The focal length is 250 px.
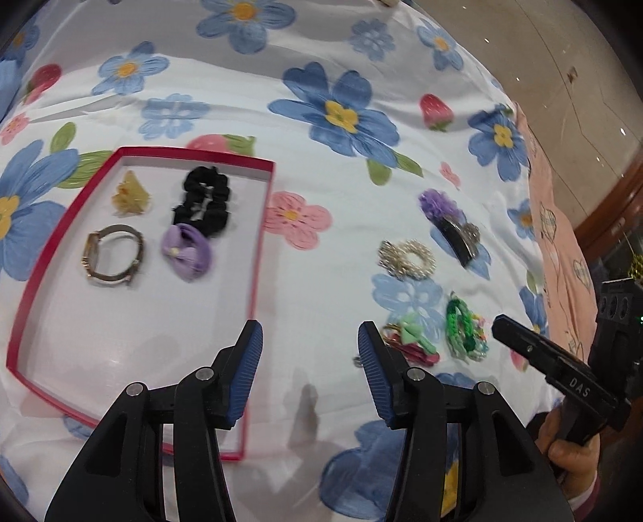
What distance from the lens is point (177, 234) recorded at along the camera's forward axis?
186mm

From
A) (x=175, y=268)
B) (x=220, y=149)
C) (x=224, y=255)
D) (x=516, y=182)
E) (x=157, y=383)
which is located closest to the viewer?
(x=157, y=383)

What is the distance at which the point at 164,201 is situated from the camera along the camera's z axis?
0.228m

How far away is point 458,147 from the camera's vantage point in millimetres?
531

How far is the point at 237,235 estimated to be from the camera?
23.0cm

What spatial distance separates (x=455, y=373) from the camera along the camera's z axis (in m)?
0.207

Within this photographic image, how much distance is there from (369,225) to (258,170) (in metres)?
0.151

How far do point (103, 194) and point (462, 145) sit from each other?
0.772m

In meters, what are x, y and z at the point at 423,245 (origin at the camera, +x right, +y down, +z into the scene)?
(0.151, -0.025, 0.305)

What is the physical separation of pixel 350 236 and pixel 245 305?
0.476 feet

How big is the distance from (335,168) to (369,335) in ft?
0.933

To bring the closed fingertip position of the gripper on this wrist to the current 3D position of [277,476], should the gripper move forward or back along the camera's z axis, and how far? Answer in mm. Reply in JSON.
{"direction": "back", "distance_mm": 24}

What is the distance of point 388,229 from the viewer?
31.0cm

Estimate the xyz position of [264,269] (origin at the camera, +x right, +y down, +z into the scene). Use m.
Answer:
(-0.041, 0.005, 0.221)

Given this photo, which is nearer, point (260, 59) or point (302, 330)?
point (302, 330)

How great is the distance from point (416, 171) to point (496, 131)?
38.5 cm

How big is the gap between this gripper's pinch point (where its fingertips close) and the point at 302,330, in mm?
73

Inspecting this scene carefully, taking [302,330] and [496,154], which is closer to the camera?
[302,330]

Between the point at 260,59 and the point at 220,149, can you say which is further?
the point at 260,59

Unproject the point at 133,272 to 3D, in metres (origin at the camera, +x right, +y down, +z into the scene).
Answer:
(-0.152, 0.007, 0.175)

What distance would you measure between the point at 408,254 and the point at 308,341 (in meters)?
0.181

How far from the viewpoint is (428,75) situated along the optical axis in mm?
425

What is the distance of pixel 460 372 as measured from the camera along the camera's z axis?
0.219 meters

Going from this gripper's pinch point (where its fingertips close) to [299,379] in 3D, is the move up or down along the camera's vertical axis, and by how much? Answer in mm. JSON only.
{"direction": "down", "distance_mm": 53}

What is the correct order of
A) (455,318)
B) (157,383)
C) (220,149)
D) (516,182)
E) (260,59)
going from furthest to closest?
(516,182) > (260,59) > (220,149) > (455,318) > (157,383)

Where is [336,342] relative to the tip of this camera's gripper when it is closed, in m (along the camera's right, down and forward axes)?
(0.023, 0.032, 0.074)

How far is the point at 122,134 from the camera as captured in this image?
245 millimetres
